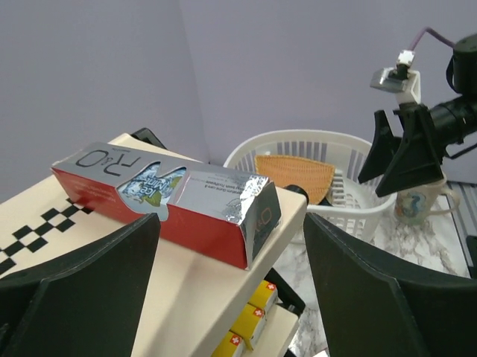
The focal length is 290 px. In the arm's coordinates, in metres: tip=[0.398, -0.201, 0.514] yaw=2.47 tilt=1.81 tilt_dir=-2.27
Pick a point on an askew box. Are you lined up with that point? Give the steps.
Askew box: at (218, 211)
Going straight down, the gripper lands at: (241, 284)
Gap right in the picture ≈ -0.010 m
Gap up in the picture ≈ 0.022 m
Picture right, in the arm's axes = (cos(yaw), sin(yaw)) = (cos(2.47), sin(2.47)) = (-0.783, 0.622)
Picture up, in the arm's axes = (-sin(yaw), cos(yaw)) = (-0.622, -0.783)
Move = gap right × picture right + gap up × picture up = -0.010 × (-0.783, 0.622) + 0.022 × (-0.622, -0.783) = (-0.006, -0.023) m
Target = tip + move = (0.398, -0.201) + (-0.006, -0.023) = (0.392, -0.224) m
Distance to move = √((-0.006)² + (-0.023)²) = 0.024 m
Lined up (within 0.02 m)? 0.024 ≥ 0.02, so no
